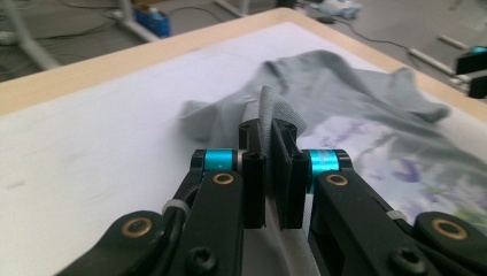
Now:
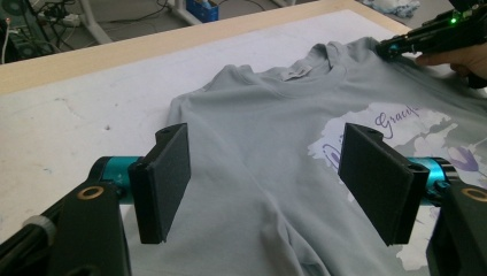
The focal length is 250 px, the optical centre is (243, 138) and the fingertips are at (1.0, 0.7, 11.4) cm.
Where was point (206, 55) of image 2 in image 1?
[140, 83]
